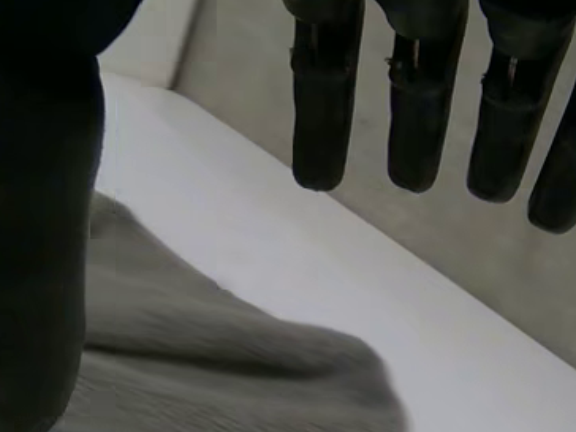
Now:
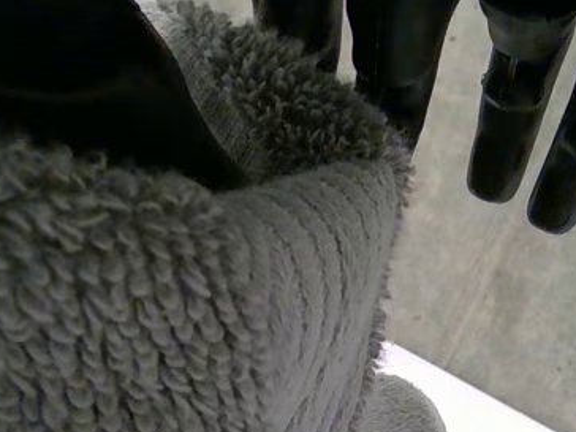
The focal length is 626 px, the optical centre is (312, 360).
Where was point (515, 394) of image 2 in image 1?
[531, 323]
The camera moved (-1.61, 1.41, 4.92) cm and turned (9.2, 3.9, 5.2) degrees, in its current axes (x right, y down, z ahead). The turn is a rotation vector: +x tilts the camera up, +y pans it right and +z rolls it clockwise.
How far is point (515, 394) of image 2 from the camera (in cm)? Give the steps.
In image 1: (531, 323)
Lens distortion: small
Without the rotation = (531, 323) rotated by (-9.2, -3.9, -5.2) degrees = (485, 406)
Disparity in x = 485 − 515 = -30 px
Pixels from centre = 485 − 312 = 173 px
Depth = (focal length × move right − pixels from centre × move ahead) ÷ disparity = (626 × (-1.61) − 173 × 4.92) ÷ (-30) = (-1007.86 − 851.16) ÷ (-30) = -1859.02 ÷ (-30) = 62.0 cm
